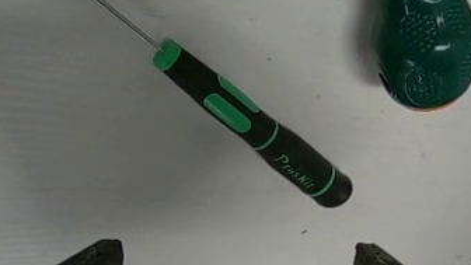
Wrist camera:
(1) If the camera rolled a full turn around its lens axis, which side of the image would the stubby green-handled screwdriver @ (424, 10) be on, right or left?
A: left
B: right
Solution: B: right
(2) Taking the top-left corner as the origin, which would have the minimum y pixel coordinate, the stubby green-handled screwdriver @ (424, 10) or the thin black-and-green screwdriver @ (240, 118)?
A: the thin black-and-green screwdriver
B: the stubby green-handled screwdriver
Solution: B: the stubby green-handled screwdriver
(3) After a horizontal flip of the image, would the thin black-and-green screwdriver @ (240, 118) sit on the right side of the stubby green-handled screwdriver @ (424, 10)?
A: yes
B: no
Solution: A: yes
